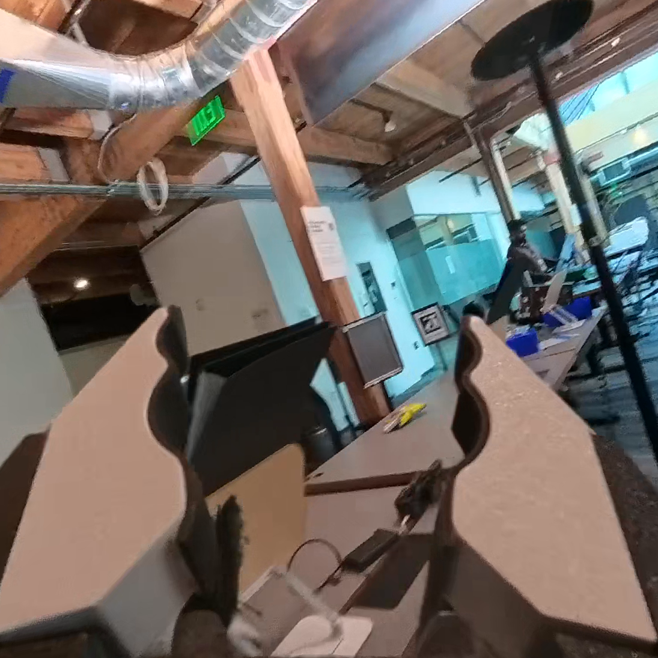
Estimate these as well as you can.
Operator: Which one is less deep in the scene, pixel (570,624) or pixel (398,7)?
1: pixel (570,624)
2: pixel (398,7)
Robot: 1
Operator: Estimate the distance from the camera to pixel (354,353).
1: 4 ft
2: 7 ft
Robot: 2
Operator: Given pixel (6,195) and pixel (374,509), return the one farther from the camera.
1: pixel (374,509)
2: pixel (6,195)
Robot: 2
Operator: is pixel (499,546) further away than 0.1 ft from cam
1: No
2: Yes
Robot: 2
Operator: Tell me the distance from the camera to pixel (628,273).
1: 7 ft
2: 16 ft
3: 23 ft
4: 10 ft
Robot: 2
Operator: how far pixel (398,7) from pixel (374,509)
1: 12 ft
2: 8 ft
Robot: 2
